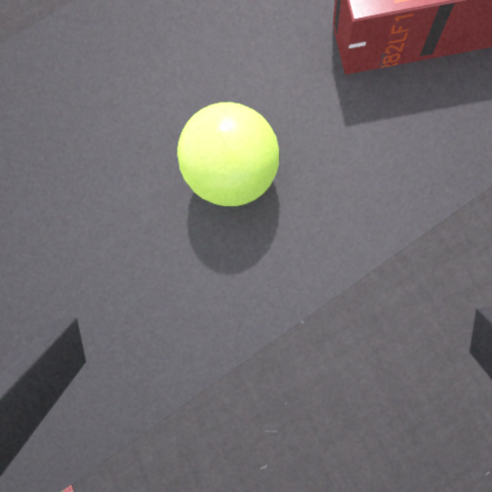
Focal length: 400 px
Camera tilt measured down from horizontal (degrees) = 74 degrees
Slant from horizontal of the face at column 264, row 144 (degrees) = 53 degrees
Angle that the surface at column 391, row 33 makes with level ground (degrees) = 90 degrees
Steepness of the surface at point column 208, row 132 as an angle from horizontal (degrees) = 10 degrees
